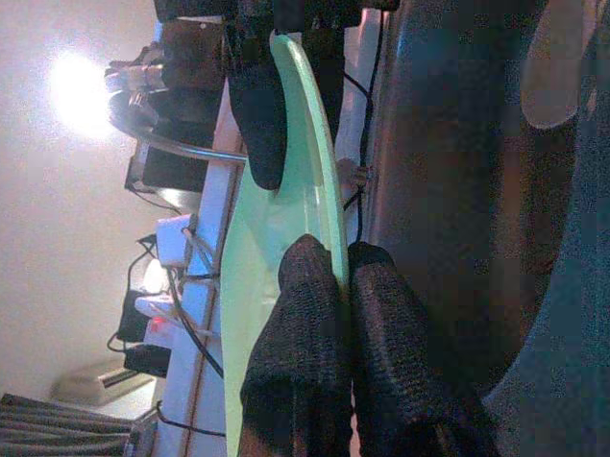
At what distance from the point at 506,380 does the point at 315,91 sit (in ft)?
0.357

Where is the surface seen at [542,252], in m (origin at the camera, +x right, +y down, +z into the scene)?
(0.252, 0.026, 0.409)

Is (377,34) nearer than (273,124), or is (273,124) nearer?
(273,124)

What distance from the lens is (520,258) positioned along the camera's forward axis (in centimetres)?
43.8

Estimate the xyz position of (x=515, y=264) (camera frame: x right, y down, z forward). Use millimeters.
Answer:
(240, 41, 440)

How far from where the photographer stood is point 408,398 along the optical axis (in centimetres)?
5.7

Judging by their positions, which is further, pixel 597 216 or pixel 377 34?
pixel 377 34

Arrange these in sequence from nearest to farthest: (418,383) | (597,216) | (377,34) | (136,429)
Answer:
(418,383), (597,216), (136,429), (377,34)

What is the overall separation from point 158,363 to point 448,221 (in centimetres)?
46.8

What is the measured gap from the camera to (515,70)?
48.3cm

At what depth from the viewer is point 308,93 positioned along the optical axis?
10.5 cm

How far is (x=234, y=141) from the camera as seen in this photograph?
0.572 m

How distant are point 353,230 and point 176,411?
1.116 feet

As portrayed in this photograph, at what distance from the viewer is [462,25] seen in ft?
1.580

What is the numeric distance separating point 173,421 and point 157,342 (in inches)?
5.10

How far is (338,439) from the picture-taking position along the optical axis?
57 millimetres

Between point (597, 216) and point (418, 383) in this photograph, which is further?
point (597, 216)

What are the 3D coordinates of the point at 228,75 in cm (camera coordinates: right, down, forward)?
(-3.3, -6.7, 17.0)

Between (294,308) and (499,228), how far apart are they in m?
0.461

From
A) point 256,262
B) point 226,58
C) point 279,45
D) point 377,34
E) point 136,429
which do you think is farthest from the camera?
point 377,34

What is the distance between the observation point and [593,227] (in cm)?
9.4

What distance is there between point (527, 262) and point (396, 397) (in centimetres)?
43.9

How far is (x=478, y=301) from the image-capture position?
446mm
